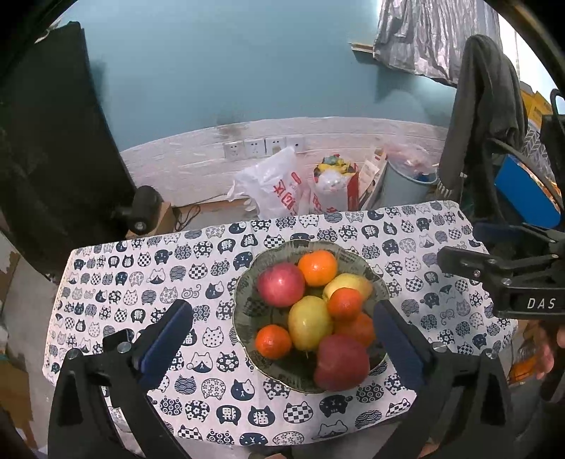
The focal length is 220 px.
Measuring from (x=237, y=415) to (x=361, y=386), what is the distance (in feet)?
0.607

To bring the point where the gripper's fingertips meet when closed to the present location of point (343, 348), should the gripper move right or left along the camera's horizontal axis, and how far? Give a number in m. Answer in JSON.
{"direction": "right", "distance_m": 0.070}

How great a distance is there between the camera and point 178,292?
0.383 metres

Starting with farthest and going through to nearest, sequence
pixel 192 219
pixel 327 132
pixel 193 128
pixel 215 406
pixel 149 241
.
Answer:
pixel 192 219 → pixel 327 132 → pixel 193 128 → pixel 149 241 → pixel 215 406

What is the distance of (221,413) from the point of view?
0.755ft

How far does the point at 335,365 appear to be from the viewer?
0.200 meters

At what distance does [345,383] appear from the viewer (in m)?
0.193

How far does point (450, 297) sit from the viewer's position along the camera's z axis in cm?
33.2

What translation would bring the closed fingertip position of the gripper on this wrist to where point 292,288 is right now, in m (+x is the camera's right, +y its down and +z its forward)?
(0.016, 0.034, 0.157)

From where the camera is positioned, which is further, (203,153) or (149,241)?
(203,153)

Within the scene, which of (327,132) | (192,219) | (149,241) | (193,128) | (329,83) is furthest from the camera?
(192,219)

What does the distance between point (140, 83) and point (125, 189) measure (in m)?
0.489

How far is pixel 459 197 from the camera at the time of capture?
77.5 cm

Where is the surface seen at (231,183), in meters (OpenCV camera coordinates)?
(-0.227, -0.254, 0.957)

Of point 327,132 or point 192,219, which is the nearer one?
point 327,132

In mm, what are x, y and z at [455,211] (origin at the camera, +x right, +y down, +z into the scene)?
(464, -71, 439)

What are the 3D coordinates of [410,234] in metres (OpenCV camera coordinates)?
(0.296, -0.009, 0.434)

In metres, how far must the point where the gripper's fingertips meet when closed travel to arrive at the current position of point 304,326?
0.155

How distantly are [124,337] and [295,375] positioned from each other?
1.082 feet

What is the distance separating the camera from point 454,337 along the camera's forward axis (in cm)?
27.5

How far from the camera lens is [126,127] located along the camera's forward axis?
659 millimetres

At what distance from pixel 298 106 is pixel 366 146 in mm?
358

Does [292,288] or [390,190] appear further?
[390,190]

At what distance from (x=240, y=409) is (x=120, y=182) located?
98.6cm

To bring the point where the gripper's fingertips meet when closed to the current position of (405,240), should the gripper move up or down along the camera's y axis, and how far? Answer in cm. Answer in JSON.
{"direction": "up", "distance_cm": 3.0}

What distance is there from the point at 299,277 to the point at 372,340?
14.3 cm

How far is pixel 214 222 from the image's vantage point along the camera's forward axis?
998mm
